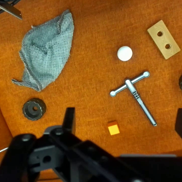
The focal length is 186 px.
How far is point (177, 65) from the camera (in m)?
0.45
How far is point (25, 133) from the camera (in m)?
0.57
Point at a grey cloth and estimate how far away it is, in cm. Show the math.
Location: (46, 50)
Opposite edges: (34, 89), (54, 18)
Size in the image = sqrt((54 - 34)**2 + (89 - 18)**2) = 74 px
True size ~ 19.2 cm
Distance = focal length * true size / size in the image = 186 * 19.2 / 74 = 48.3 cm
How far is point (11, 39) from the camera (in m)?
0.49
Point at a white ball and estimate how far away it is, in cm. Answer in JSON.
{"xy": [125, 53], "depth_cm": 43.5}
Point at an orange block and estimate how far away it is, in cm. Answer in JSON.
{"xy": [113, 128], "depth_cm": 49.6}
